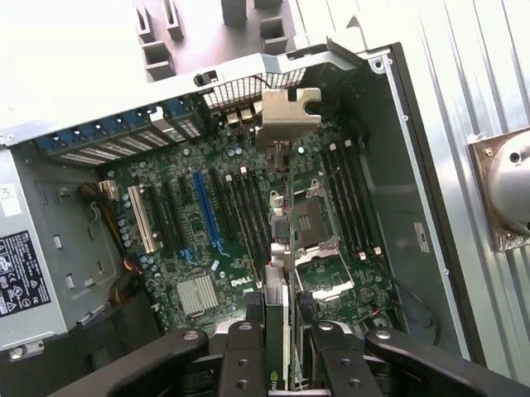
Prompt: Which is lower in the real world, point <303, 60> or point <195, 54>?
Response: It's point <195, 54>.

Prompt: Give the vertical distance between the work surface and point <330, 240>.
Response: It's 2.6 cm up.

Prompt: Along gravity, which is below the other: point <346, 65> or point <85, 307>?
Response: It's point <85, 307>.

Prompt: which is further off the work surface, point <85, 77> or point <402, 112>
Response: Point <402, 112> is higher.

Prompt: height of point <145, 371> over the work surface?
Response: Its height is 35.9 cm.

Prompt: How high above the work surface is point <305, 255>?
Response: It's 3.1 cm up.

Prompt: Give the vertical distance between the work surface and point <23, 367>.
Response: It's 16.2 cm up.

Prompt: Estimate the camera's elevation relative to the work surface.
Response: The camera is at 44.3 cm.

